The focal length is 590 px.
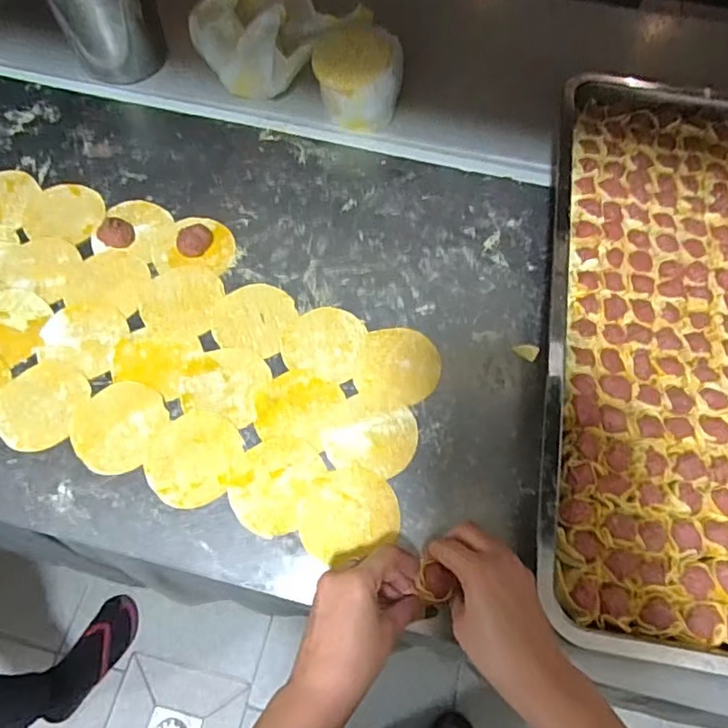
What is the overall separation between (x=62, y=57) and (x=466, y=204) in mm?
545

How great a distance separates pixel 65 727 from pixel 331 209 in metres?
1.111

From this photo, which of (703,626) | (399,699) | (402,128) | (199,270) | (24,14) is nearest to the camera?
(703,626)

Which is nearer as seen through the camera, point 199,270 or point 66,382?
point 66,382

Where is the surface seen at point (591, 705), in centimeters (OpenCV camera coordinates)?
(13.7, 20.6, 35.3)

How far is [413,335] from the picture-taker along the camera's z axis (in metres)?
0.571

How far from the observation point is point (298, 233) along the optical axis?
622mm

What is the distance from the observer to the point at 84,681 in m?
1.136

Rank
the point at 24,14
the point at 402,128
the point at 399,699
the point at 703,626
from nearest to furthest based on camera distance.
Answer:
the point at 703,626
the point at 402,128
the point at 24,14
the point at 399,699

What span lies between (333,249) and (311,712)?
1.376ft

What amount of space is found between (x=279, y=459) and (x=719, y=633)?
367mm

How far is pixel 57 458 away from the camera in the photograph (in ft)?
1.693

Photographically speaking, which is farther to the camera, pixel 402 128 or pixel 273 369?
pixel 402 128

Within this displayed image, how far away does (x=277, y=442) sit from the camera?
526mm

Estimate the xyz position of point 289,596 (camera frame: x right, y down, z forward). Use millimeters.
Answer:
(-60, 188, 476)

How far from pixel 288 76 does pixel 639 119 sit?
0.400m

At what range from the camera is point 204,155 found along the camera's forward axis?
0.663 metres

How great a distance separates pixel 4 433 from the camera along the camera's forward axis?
0.522 meters

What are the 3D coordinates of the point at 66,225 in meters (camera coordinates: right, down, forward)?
(-0.313, -0.146, 0.615)

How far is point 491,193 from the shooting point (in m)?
0.647

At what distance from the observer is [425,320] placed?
0.580 m

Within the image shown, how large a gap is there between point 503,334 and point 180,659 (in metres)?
1.010

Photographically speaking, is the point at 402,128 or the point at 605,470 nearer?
the point at 605,470
